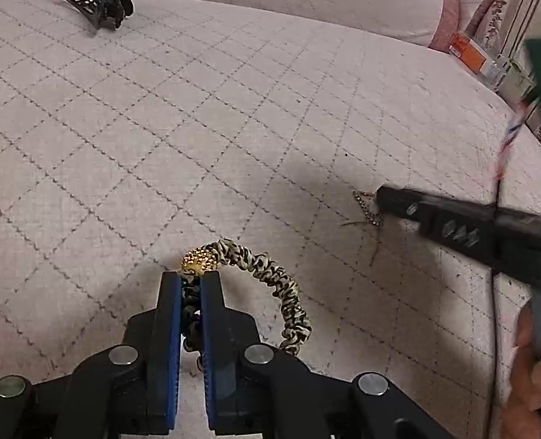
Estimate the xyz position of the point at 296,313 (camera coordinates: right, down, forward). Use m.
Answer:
(0.012, 0.038, 0.148)

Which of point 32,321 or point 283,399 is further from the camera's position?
point 32,321

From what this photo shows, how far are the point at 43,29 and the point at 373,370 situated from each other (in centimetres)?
36.1

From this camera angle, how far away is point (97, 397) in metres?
0.063

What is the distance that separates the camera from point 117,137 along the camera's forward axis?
0.200 metres

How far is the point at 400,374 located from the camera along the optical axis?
179 mm

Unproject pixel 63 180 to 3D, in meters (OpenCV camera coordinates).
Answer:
(-0.107, -0.020, 0.169)

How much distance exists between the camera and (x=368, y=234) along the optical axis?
235mm

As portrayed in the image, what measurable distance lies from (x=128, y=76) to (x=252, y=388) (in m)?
0.240

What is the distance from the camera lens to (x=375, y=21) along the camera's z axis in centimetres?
54.8

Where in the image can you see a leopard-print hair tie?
[277, 284]

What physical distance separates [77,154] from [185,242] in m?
0.081

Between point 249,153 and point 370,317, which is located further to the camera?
point 249,153

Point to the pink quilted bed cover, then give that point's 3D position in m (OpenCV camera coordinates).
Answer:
(135, 148), at (-0.079, -0.042, 0.201)

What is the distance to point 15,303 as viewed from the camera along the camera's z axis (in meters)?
0.123

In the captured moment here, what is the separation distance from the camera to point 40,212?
0.500ft

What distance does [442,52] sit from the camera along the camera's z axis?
2.091 feet

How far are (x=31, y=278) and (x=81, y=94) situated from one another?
13.8 cm

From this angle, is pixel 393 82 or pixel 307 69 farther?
pixel 393 82
